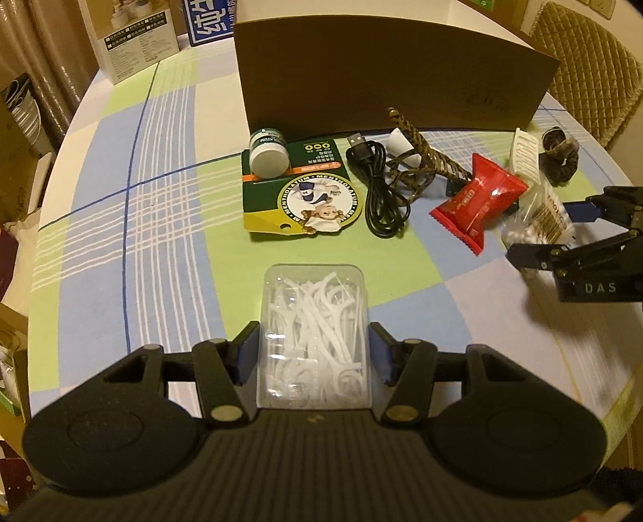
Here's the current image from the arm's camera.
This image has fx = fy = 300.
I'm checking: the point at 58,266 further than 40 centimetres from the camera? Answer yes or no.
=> no
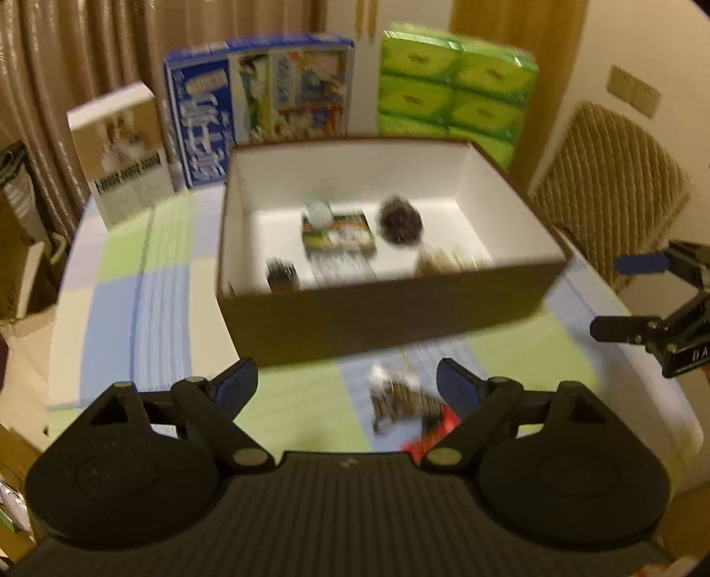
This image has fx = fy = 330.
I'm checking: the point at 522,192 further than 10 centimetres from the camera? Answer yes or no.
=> yes
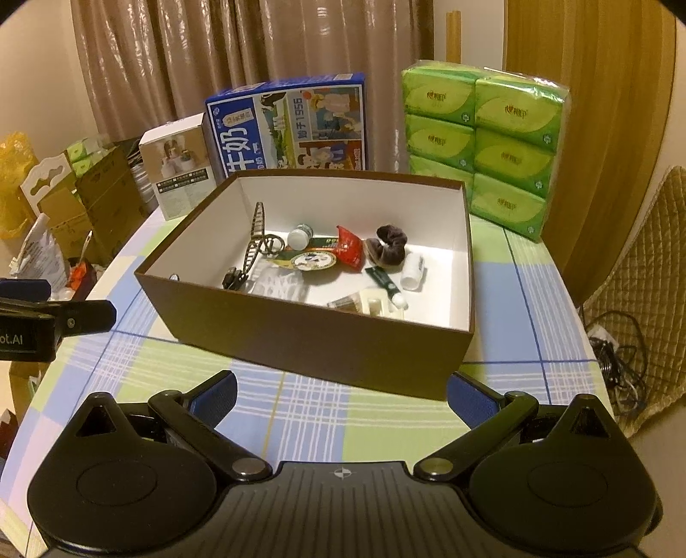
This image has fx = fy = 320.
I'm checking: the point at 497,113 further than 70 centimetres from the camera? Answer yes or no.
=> no
